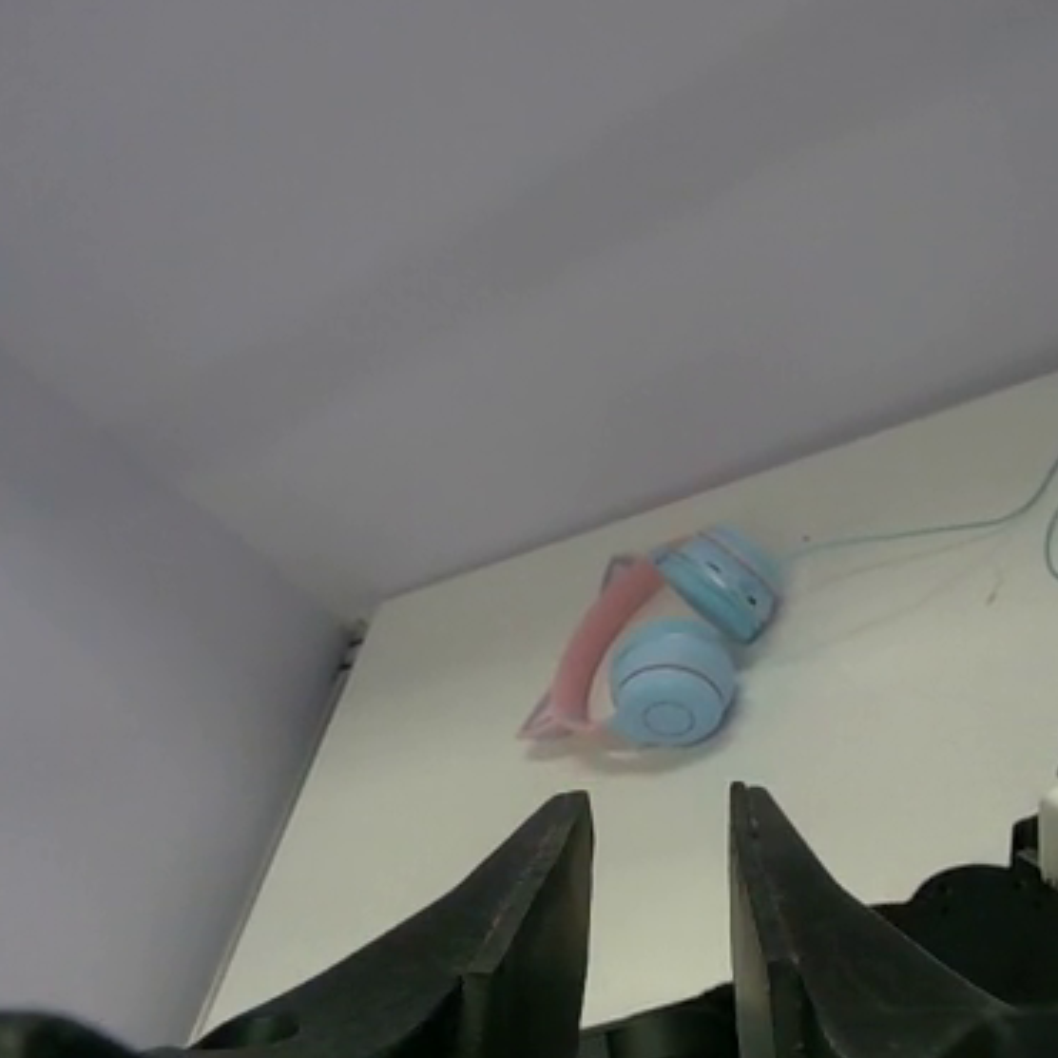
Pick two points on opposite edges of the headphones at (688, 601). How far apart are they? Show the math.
Actual size ~ 15.6 cm
Endpoints: (616, 735), (727, 529)
Size in pixels = sqrt((727 - 616)**2 + (735 - 529)**2) = 234 px
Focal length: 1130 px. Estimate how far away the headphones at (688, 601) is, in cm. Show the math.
Depth = focal length * actual size / size in pixels = 1130 * 15.6 / 234 = 75.3 cm
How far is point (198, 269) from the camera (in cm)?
84.4
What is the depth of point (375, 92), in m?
0.711
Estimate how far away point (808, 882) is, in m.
0.106
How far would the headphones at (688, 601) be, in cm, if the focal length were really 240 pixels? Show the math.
Depth = focal length * actual size / size in pixels = 240 * 15.6 / 234 = 16.0 cm
